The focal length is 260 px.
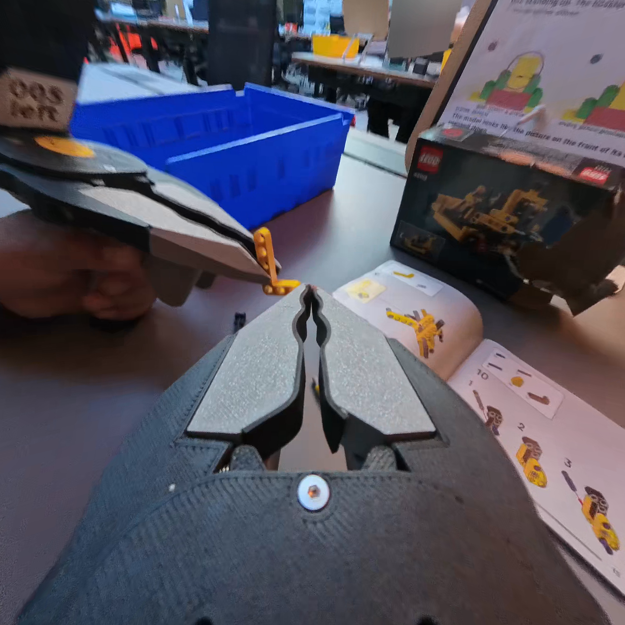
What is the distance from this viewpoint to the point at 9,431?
16.2 centimetres

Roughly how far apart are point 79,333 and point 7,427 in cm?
7.3

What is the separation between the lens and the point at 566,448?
6.86 inches

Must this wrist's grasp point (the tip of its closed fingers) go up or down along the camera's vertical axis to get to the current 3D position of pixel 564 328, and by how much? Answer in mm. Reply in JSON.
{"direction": "down", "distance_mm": 29}

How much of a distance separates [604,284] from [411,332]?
0.18 m

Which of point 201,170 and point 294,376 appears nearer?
point 294,376

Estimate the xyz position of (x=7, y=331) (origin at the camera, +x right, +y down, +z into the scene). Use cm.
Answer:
(-24.4, 1.5, 21.0)

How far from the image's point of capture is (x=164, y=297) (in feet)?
0.56

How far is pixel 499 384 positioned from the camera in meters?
0.20

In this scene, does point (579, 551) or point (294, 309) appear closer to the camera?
point (294, 309)

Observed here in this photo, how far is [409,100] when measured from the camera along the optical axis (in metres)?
1.59

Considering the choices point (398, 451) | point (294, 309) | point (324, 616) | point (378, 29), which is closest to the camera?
point (324, 616)

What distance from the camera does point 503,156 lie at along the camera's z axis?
0.658 feet

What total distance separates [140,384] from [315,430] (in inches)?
5.06

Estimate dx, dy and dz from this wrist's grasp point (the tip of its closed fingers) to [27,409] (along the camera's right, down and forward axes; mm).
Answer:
(-186, 78, 19)

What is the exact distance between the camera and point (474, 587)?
3.9 centimetres

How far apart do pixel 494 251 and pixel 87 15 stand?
319 millimetres

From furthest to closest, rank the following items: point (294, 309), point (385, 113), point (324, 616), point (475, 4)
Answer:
point (385, 113), point (475, 4), point (294, 309), point (324, 616)

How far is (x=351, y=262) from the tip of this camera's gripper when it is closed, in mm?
159

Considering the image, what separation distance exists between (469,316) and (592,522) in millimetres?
138

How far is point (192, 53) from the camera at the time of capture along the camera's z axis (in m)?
2.89

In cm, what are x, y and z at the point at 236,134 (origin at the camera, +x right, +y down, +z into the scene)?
(-13.0, -30.3, 44.7)

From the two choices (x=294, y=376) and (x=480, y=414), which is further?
(x=480, y=414)

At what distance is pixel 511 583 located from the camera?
0.04 m

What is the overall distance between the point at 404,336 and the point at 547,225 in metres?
0.14

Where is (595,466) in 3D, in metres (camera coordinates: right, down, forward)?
(0.181, 0.099, 0.168)

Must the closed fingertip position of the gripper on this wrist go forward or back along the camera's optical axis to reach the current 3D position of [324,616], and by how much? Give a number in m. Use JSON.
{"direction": "back", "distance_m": 0.116}
